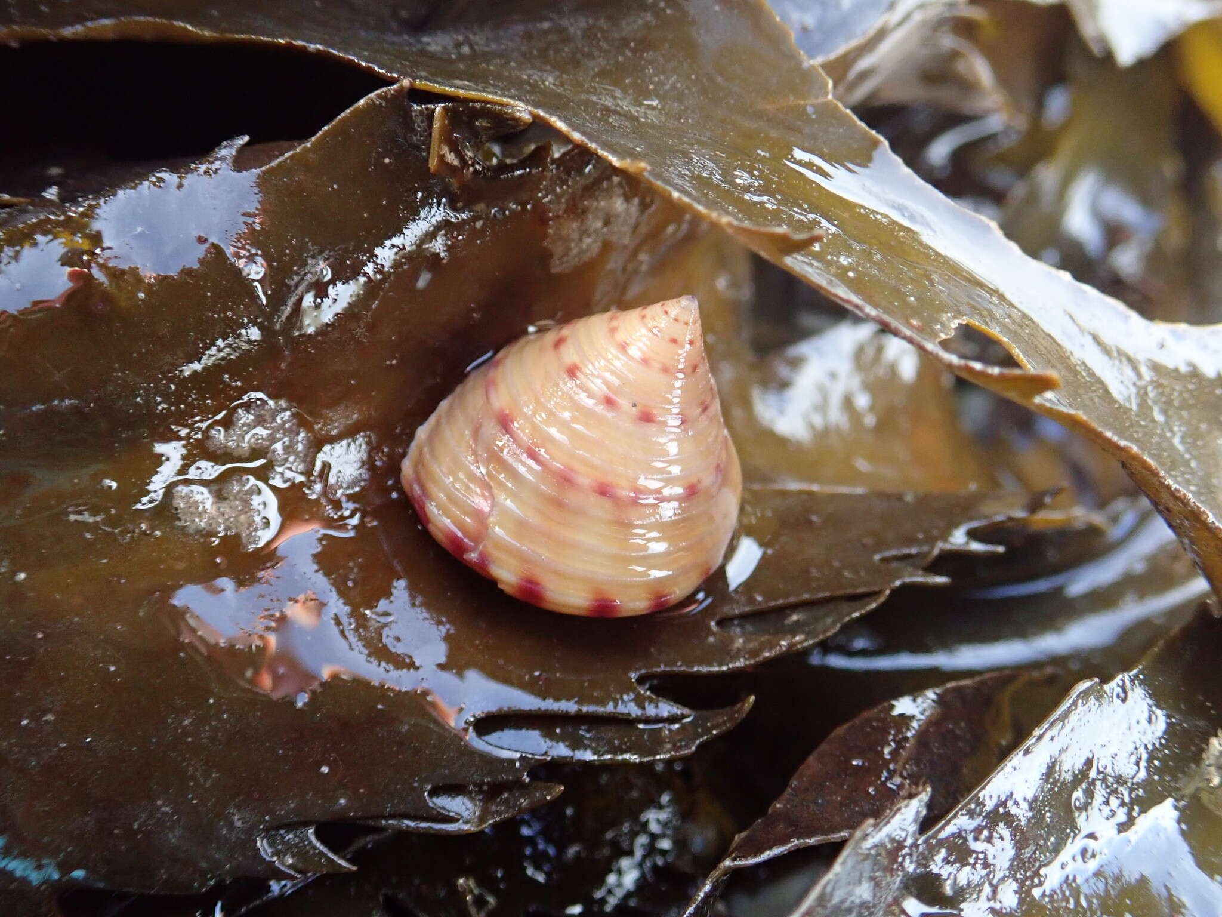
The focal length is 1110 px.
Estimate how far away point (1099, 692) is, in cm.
8.0
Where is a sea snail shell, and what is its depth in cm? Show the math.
Pixel: (586, 465)
Edges: (424, 523), (720, 416)
Apparent size = √((720 − 424)² + (523 − 416)²) = 315 px
True size ≈ 2.2 cm
Depth = focal length × true size / apparent size = 1110 × 2.2 / 315 = 7.8 cm
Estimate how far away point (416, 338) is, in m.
0.080
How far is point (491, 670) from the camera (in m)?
0.077
